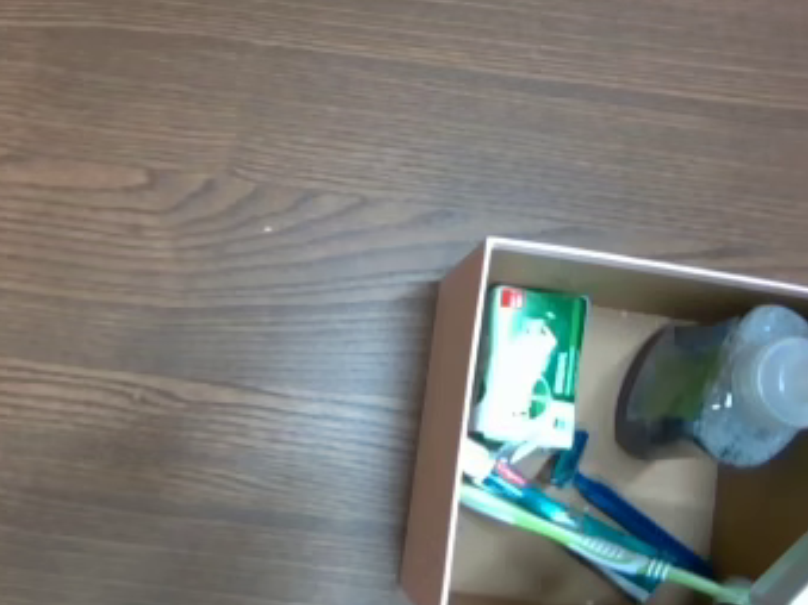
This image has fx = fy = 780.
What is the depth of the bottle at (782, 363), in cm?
36.8
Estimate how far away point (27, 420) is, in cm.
44.4
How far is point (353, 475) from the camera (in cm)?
45.1
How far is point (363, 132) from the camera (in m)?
0.472
